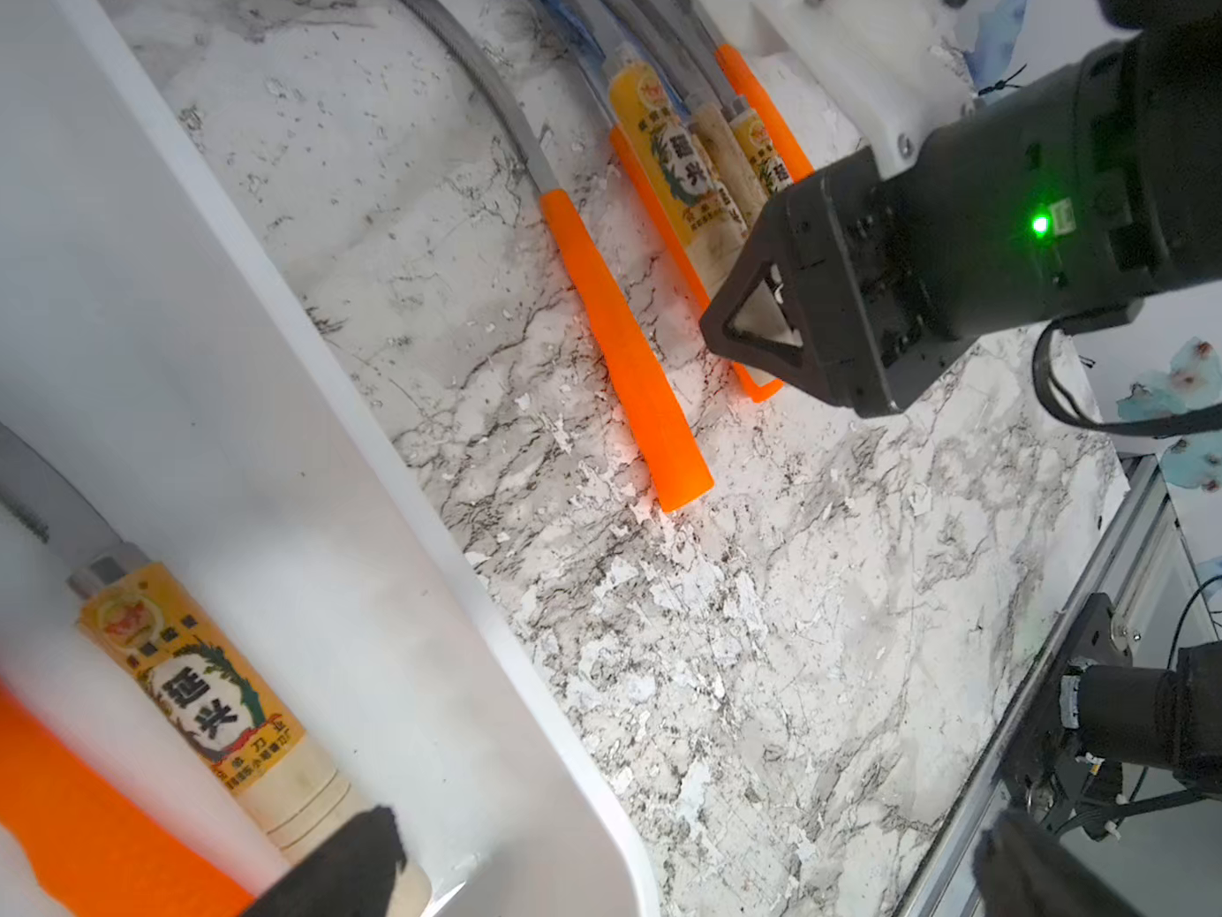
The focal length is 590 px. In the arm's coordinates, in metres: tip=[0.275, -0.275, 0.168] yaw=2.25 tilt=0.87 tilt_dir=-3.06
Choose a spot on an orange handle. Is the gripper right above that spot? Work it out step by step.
Orange handle: at (655, 417)
Going straight down, the gripper lands at: (449, 721)
Error right in the picture ≈ 0.078 m
Error up in the picture ≈ 0.120 m
Picture right, in the arm's axes = (cos(yaw), sin(yaw)) = (cos(2.25), sin(2.25)) = (-0.628, 0.778)
Picture up, in the arm's axes = (-sin(yaw), cos(yaw)) = (-0.778, -0.628)
Move = error right × picture right + error up × picture up = 0.078 × (-0.628, 0.778) + 0.120 × (-0.778, -0.628) = (-0.142, -0.015) m
Goal = tip + move = (0.275, -0.275) + (-0.142, -0.015) = (0.133, -0.290) m
Distance to move = √((-0.142)² + (-0.015)²) = 0.143 m
Lined up (within 0.02 m)? 0.143 ≥ 0.02, so no
